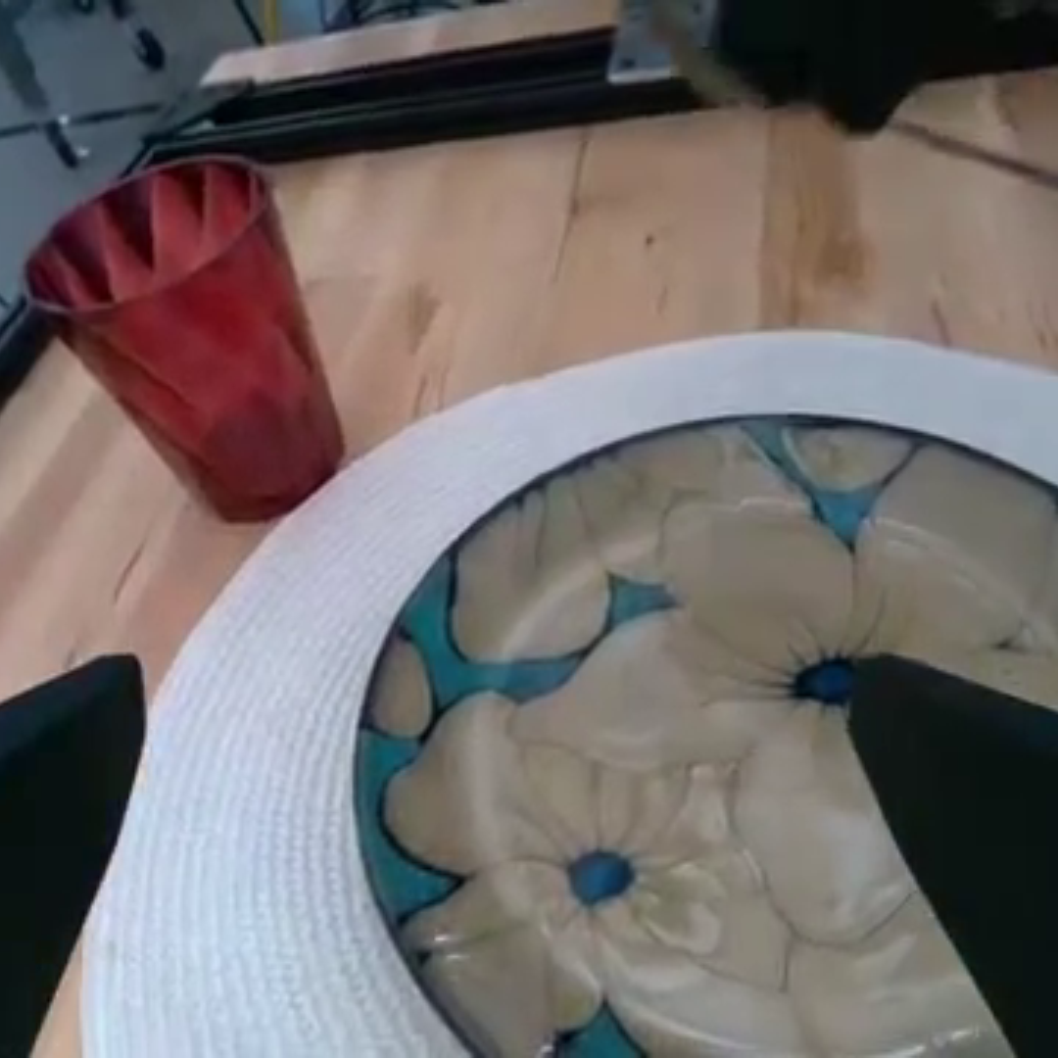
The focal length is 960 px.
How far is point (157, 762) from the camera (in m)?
0.317
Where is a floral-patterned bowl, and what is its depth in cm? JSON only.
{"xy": [642, 886], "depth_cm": 24.5}
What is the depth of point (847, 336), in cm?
35.9
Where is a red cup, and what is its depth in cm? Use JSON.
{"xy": [166, 339], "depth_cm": 31.5}
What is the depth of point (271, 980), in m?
0.259
